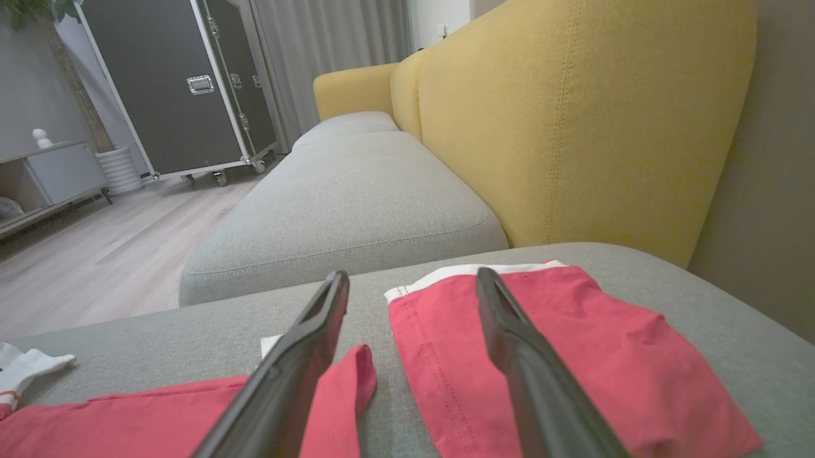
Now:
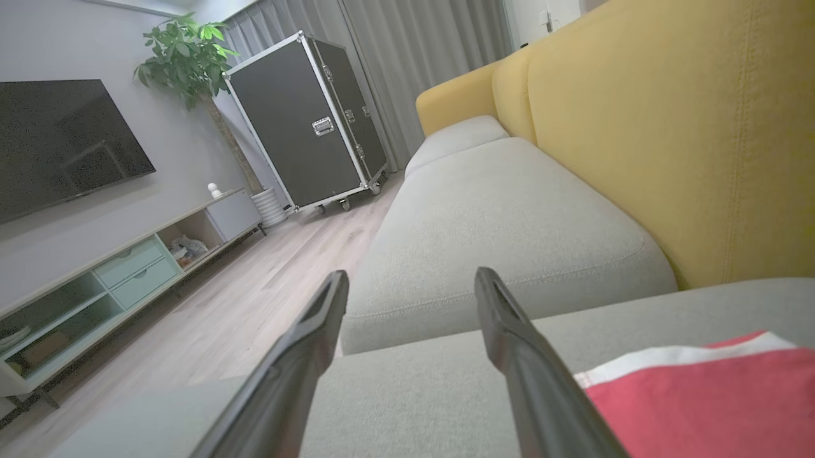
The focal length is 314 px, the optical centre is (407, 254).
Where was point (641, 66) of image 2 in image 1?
[498, 62]
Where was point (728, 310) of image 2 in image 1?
[534, 257]
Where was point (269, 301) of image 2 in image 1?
[104, 277]
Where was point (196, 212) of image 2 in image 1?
[9, 162]
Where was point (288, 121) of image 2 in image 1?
[155, 70]
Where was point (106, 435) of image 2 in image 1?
out of view
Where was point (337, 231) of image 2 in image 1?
[207, 206]
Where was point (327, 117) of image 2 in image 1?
[207, 75]
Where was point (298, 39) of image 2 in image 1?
out of view
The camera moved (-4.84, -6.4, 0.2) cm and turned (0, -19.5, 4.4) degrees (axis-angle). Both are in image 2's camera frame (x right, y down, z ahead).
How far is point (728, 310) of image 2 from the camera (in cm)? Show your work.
Match in image 1: (534, 257)
Lens distortion: too large to triangulate
Depth ~ 27.8 cm
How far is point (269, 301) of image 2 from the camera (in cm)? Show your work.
Match in image 1: (104, 277)
Lens distortion: too large to triangulate
Depth ~ 159.8 cm
